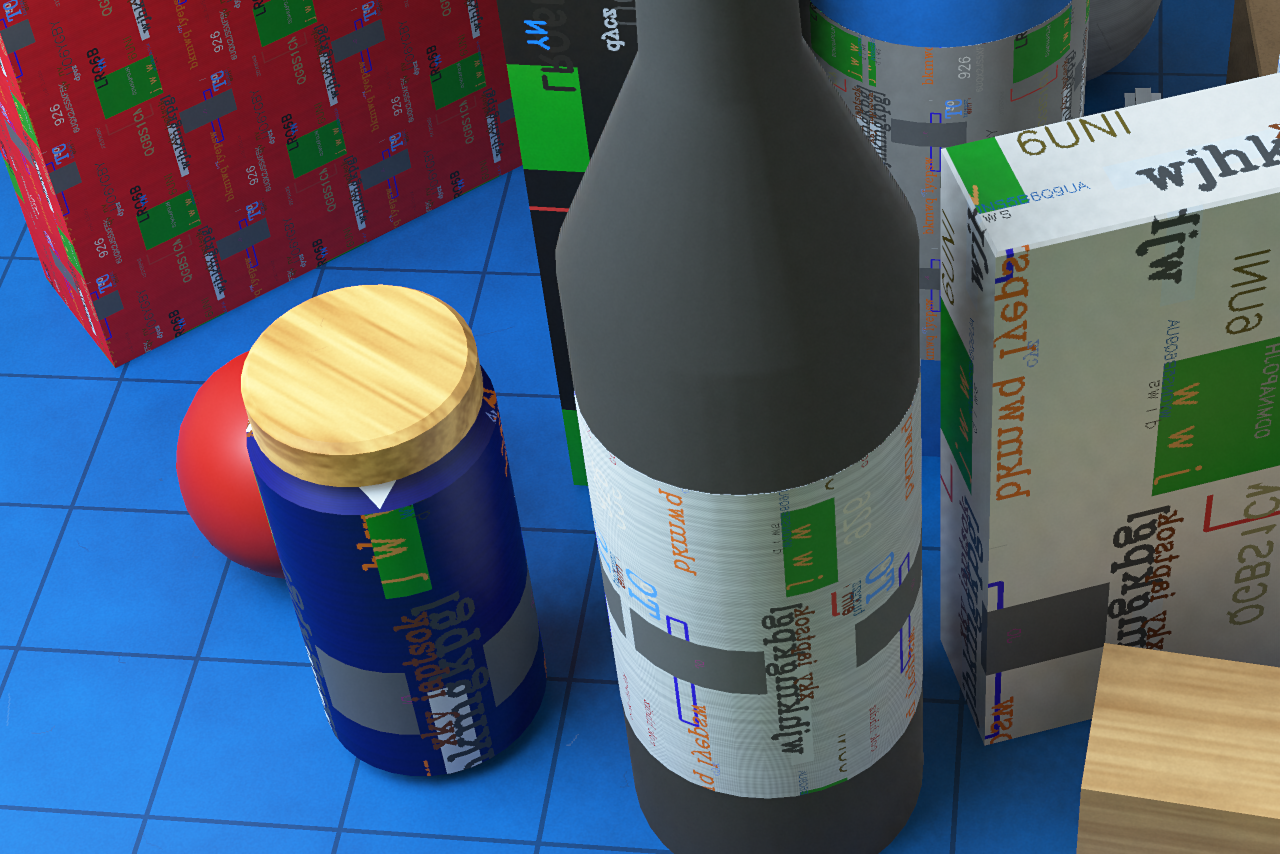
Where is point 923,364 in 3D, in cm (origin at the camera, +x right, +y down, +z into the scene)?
(7.9, -1.8, 69.7)

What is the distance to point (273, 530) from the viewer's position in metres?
0.61

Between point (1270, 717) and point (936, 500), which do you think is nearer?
point (1270, 717)

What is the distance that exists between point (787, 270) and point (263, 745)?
0.26 m

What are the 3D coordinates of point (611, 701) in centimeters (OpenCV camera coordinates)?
(-0.8, 7.4, 67.4)

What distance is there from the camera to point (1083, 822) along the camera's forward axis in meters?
0.59

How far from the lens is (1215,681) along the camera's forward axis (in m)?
0.60

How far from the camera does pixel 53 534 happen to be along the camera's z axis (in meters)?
0.73

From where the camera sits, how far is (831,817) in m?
0.61

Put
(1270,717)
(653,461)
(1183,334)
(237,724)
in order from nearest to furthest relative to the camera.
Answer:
(653,461), (1183,334), (1270,717), (237,724)

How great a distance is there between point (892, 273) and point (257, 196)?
32.0 centimetres

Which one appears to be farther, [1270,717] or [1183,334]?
[1270,717]

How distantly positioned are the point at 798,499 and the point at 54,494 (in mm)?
305

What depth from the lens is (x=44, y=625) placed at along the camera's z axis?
710 mm

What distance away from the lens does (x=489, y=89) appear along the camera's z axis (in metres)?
0.80

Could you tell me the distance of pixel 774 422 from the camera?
1.654 feet

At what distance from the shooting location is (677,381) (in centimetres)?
49.8

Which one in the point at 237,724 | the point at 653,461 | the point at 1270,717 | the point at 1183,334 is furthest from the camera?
the point at 237,724

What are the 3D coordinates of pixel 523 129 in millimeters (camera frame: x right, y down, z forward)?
(-29, -75, 630)

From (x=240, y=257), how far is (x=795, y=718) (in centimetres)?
28.7

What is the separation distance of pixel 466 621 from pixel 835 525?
12.2cm

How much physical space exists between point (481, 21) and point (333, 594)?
0.803 feet
